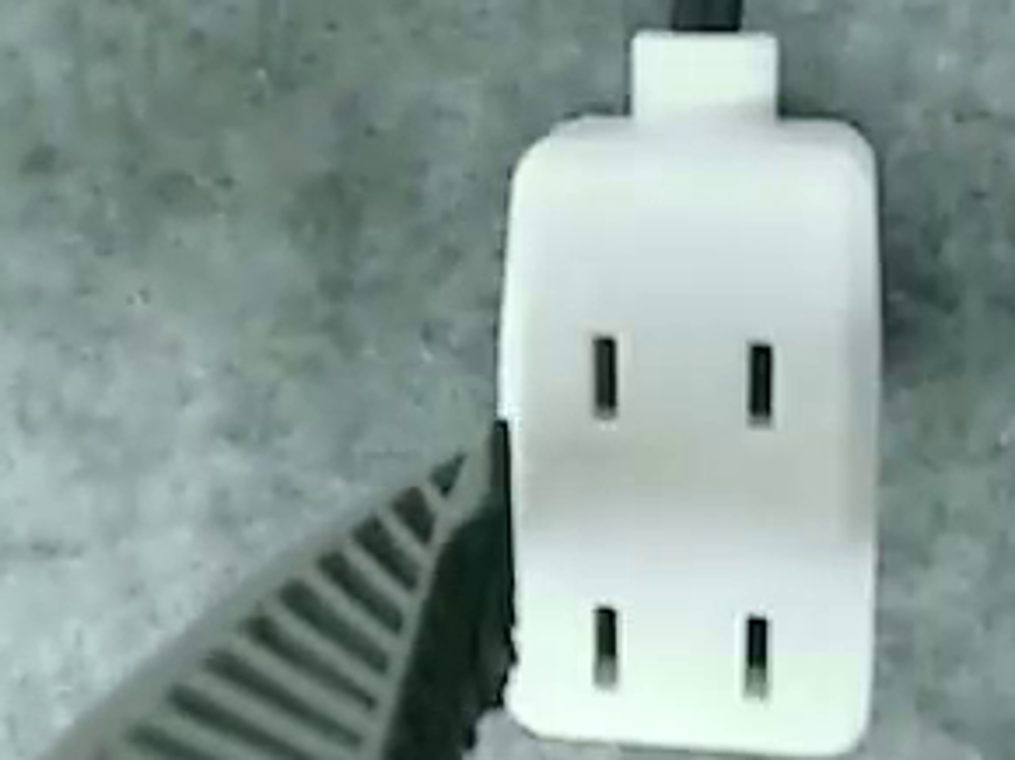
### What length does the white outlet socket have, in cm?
5.8 cm.

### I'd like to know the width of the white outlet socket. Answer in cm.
Just about 3.0 cm.

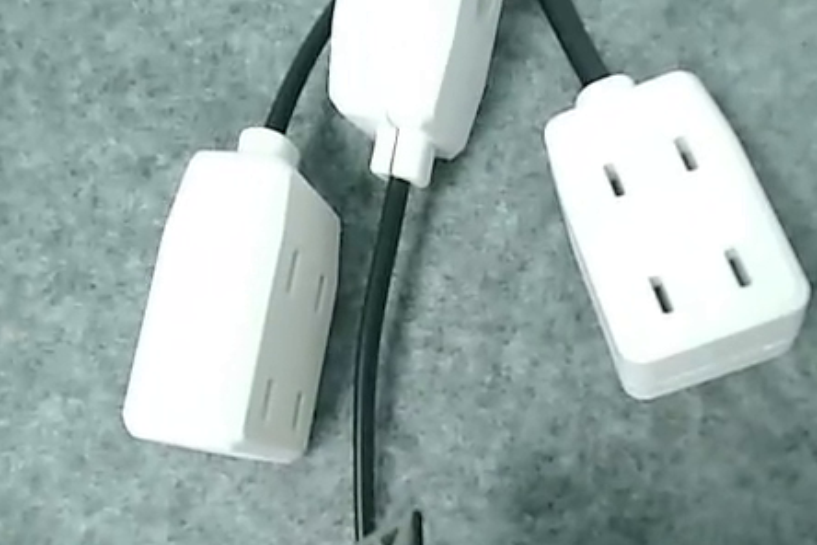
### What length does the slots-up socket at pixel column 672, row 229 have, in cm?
5.6 cm.

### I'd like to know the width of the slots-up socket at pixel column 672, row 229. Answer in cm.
Just about 3.0 cm.

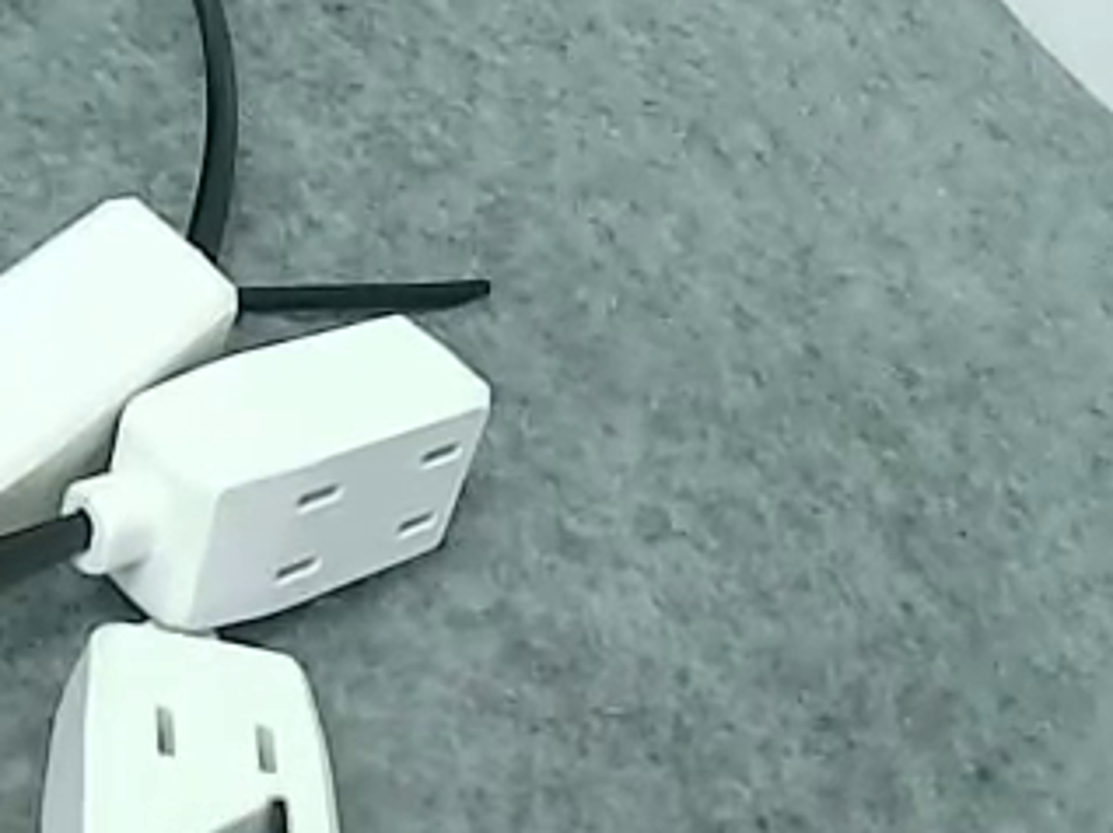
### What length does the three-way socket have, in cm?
5.3 cm.

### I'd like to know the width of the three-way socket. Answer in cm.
Just about 3.2 cm.

